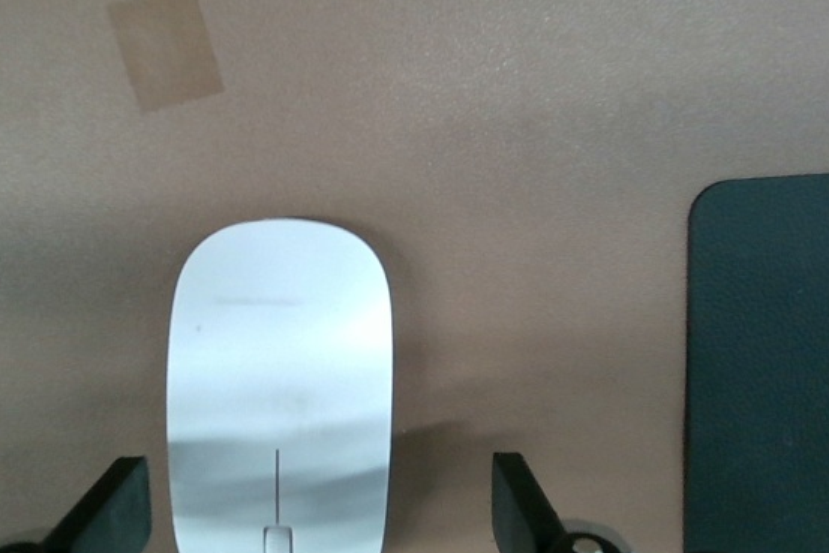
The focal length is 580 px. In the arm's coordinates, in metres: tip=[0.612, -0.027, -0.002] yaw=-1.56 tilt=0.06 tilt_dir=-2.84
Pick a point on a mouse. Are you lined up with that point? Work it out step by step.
Mouse: at (281, 405)
Going straight down, the gripper lands at: (323, 465)
Error right in the picture ≈ -0.010 m
Error up in the picture ≈ 0.023 m
Picture right, in the arm's axes = (cos(yaw), sin(yaw)) = (cos(-1.56), sin(-1.56)) = (0.011, -1.000)
Picture up, in the arm's axes = (-sin(yaw), cos(yaw)) = (1.000, 0.011)
Move = error right · picture right + error up · picture up = -0.010 · (0.011, -1.000) + 0.023 · (1.000, 0.011) = (0.023, 0.010) m
Goal = tip + move = (0.612, -0.027) + (0.023, 0.010) = (0.635, -0.017) m
Length of the move = √(0.023² + 0.010²) = 0.025 m
Lined up (within 0.02 m)? 0.025 ≥ 0.02, so no
